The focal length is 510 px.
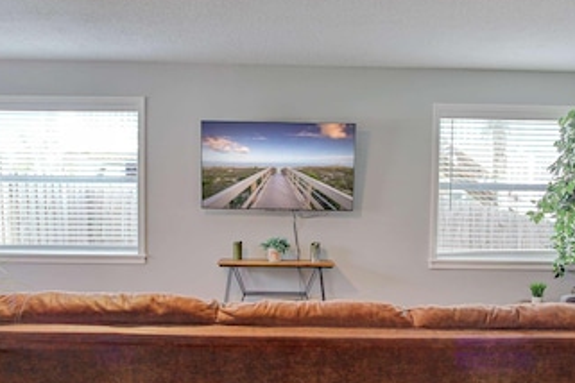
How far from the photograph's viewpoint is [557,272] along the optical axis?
4.18 metres

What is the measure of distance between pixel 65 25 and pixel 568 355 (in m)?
3.51

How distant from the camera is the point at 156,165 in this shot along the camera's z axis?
14.6 ft

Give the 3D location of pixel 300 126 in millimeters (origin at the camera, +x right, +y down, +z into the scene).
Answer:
(107, -530, 4362)

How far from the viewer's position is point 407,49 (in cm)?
394

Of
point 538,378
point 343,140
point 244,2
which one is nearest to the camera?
point 538,378

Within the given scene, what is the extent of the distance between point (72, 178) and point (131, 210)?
58 centimetres

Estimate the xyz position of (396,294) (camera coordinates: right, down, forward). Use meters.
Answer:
(0.97, 0.92, 4.44)

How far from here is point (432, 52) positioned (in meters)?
4.01

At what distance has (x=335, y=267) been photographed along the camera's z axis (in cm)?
443

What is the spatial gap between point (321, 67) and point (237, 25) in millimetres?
1142

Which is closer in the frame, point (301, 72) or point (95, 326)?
point (95, 326)

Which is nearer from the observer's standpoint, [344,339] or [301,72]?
[344,339]

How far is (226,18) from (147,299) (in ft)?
7.71

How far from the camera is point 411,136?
449 cm

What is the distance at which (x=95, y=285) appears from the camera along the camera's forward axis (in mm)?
4404

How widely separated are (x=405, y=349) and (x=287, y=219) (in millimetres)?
3083

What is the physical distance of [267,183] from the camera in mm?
4362

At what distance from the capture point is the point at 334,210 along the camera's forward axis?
4389mm

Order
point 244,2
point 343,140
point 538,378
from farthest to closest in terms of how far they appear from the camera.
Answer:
point 343,140 > point 244,2 > point 538,378

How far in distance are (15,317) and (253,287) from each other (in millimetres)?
3007

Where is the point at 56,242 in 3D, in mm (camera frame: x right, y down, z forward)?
(-2018, 462, 4482)
